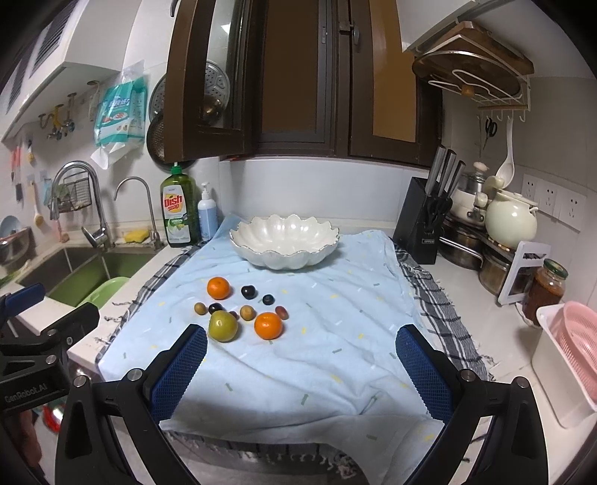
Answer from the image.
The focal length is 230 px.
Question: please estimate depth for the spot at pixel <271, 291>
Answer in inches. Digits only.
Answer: 17.9

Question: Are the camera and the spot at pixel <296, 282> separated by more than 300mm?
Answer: Yes.

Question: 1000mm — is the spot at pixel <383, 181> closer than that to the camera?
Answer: Yes.

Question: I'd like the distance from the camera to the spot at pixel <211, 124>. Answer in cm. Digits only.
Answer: 56.2

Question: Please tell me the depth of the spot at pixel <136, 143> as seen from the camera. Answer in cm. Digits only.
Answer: 56.9

